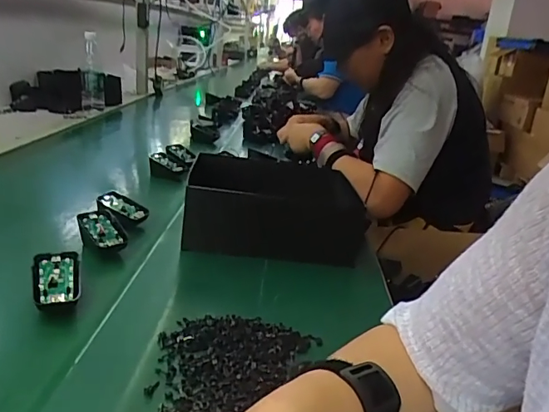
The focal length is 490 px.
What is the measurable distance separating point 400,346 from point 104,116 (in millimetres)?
1141

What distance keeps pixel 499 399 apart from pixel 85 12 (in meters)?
1.554

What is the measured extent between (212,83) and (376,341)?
256.7 cm

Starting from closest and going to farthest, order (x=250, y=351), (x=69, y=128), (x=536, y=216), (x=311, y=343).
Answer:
(x=536, y=216)
(x=250, y=351)
(x=311, y=343)
(x=69, y=128)

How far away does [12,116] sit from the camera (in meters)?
1.148

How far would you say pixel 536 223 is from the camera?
0.851 feet

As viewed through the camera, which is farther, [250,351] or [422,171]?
[422,171]

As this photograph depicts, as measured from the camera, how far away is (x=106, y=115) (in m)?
1.292

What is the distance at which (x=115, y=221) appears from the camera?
615 millimetres

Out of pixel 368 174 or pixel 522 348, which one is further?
pixel 368 174

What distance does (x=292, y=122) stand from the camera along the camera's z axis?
1.046m

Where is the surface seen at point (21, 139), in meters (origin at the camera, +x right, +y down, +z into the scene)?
(-0.521, -0.136, 0.999)

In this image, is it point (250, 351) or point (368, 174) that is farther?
point (368, 174)

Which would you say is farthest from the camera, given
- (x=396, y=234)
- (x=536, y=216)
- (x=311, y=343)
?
(x=396, y=234)

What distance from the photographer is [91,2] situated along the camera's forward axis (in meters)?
1.483

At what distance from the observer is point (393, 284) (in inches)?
39.75

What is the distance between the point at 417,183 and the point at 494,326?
61.7 centimetres

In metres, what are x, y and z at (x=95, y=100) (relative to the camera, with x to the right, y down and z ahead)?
(-0.480, -0.284, 1.299)

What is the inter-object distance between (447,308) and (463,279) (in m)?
0.022

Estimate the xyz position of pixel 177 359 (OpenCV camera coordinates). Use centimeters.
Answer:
(-8.3, 13.2, 41.6)

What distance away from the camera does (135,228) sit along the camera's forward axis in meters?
0.672

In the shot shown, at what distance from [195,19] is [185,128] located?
1.310 meters

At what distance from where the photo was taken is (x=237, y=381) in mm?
387
